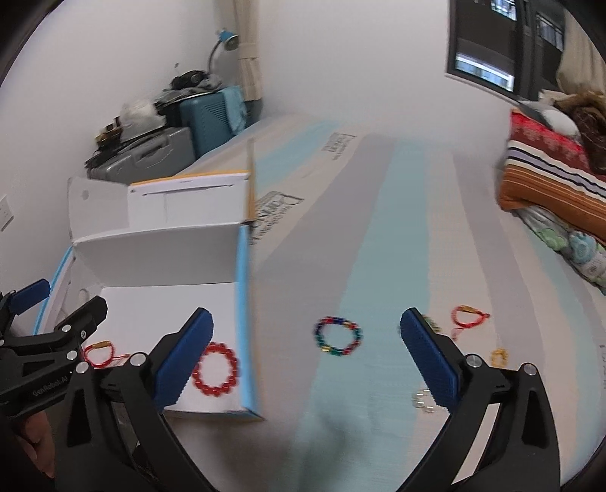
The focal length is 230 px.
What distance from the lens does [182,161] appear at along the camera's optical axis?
2.748 feet

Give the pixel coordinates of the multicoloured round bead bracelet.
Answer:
[338, 336]

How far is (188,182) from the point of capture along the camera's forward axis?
0.48m

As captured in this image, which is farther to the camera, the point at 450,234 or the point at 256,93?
the point at 256,93

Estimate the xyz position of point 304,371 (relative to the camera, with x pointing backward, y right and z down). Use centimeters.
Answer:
(-27.4, -0.6, 16.2)

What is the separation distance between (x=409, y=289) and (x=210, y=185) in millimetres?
475

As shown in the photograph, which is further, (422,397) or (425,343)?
(422,397)

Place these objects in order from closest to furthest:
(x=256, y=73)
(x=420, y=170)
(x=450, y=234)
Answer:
(x=450, y=234) → (x=420, y=170) → (x=256, y=73)

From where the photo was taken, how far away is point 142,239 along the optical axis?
0.929 feet

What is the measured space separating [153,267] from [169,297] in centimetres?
5.8

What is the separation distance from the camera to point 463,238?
0.52 meters

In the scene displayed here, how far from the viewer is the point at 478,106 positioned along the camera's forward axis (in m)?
0.76

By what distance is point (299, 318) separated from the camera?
33.5 centimetres

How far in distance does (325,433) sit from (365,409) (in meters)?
0.06

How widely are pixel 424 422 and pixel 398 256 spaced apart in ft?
1.05

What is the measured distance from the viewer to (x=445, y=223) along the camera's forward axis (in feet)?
1.82

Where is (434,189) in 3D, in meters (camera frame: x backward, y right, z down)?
(-0.701, 0.428, -0.197)

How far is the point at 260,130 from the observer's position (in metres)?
0.98
